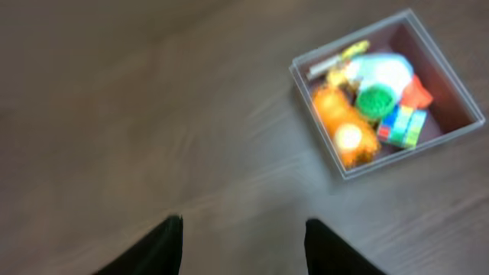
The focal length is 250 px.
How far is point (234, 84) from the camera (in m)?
0.515
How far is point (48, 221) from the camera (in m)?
0.537
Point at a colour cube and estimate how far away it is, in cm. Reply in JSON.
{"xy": [401, 125], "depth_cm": 37.4}
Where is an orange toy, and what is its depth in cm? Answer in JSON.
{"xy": [352, 134], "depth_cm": 37.6}
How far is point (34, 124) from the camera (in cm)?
61.0
